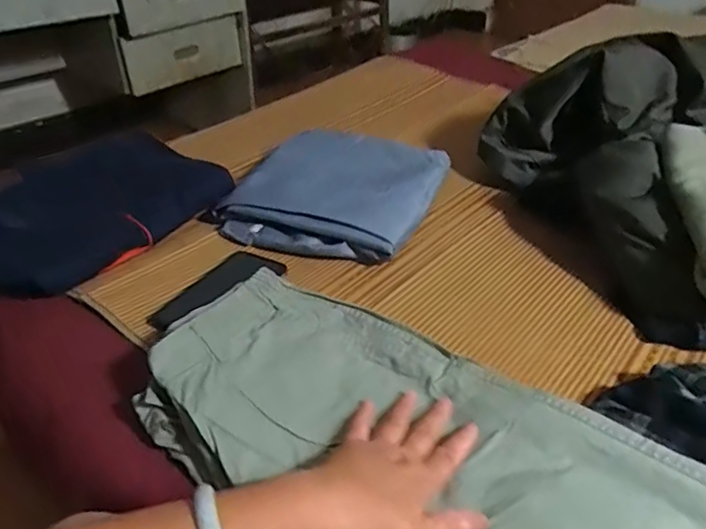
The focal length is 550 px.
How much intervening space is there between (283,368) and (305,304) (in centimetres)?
8.5

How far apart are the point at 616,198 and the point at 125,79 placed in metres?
1.257

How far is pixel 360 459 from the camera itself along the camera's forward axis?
0.425 m

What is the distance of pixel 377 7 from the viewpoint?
2.215 meters

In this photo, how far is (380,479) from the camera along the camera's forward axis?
40.6 centimetres

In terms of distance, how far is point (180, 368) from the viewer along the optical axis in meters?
0.477

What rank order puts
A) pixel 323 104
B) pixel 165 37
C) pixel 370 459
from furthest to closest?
pixel 165 37 > pixel 323 104 > pixel 370 459

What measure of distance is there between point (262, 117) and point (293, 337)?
2.116 feet

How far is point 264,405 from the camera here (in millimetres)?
486

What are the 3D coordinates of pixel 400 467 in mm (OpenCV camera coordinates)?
(37, 159, 427)

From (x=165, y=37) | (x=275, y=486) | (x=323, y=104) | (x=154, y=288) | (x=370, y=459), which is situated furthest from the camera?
(x=165, y=37)

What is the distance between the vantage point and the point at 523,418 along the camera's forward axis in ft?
1.566

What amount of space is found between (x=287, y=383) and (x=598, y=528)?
10.94 inches

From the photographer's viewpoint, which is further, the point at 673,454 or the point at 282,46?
the point at 282,46

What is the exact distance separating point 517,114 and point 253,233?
1.350ft

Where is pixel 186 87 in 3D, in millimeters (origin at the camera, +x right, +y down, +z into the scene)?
(-479, -510, 1576)

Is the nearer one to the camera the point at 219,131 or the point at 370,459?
the point at 370,459

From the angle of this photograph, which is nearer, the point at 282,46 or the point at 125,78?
the point at 125,78

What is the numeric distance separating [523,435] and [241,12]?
4.298ft

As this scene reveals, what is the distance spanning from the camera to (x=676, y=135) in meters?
0.633

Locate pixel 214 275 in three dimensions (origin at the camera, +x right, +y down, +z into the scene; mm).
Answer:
(-168, 14, 663)

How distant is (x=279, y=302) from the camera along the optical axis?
58.2 centimetres

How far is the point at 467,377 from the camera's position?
0.524 meters
